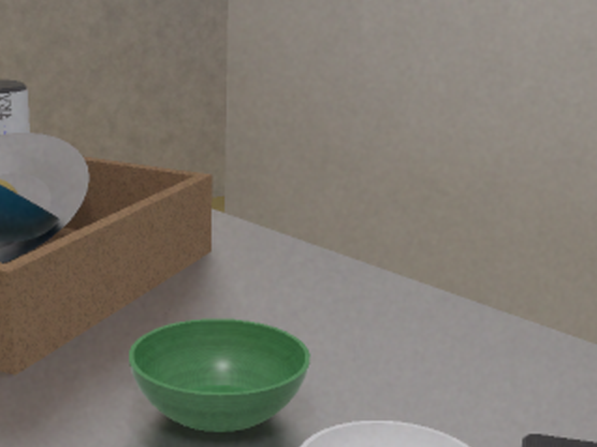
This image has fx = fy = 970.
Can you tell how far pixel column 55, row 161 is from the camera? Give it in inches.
34.5
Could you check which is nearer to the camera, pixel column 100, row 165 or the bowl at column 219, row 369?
bowl at column 219, row 369
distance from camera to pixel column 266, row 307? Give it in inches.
31.1
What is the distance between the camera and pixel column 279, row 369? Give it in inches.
24.9
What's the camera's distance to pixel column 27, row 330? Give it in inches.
25.8
